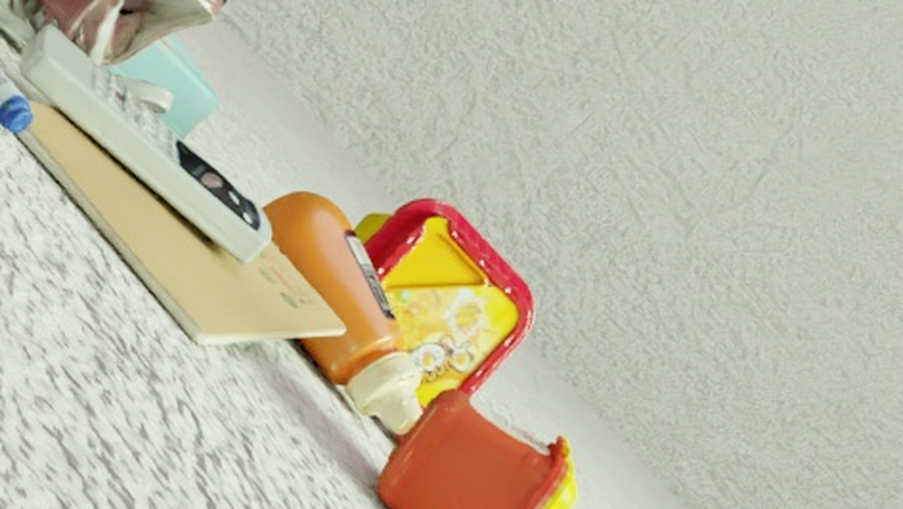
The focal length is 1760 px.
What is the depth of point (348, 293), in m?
0.944
